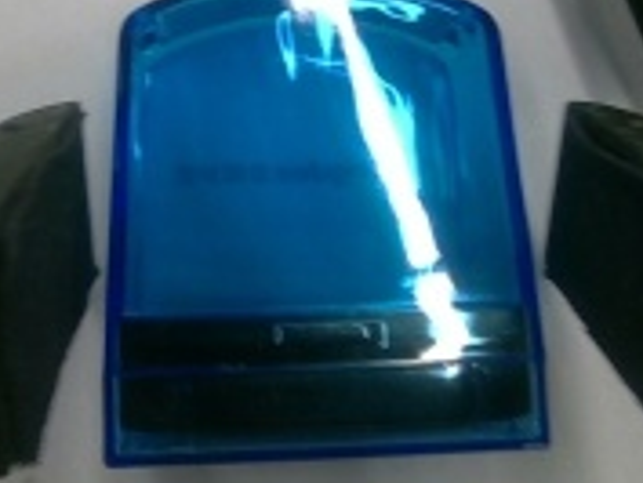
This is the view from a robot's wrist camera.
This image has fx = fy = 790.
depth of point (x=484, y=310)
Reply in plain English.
The camera is 3.7 in from point (x=484, y=310).
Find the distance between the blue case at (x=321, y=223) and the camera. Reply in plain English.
The blue case at (x=321, y=223) sits about 3.7 in away.
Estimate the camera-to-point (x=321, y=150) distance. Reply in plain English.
Roughly 3.7 in from the viewpoint.
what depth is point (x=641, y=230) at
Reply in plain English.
Roughly 3.2 in from the viewpoint.
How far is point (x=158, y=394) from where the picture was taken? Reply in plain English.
3.5 in.
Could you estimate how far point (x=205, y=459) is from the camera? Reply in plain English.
Close to 3.5 in.
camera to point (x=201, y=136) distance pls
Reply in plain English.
3.7 in or so.
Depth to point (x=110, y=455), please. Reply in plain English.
Maybe 3.5 in.
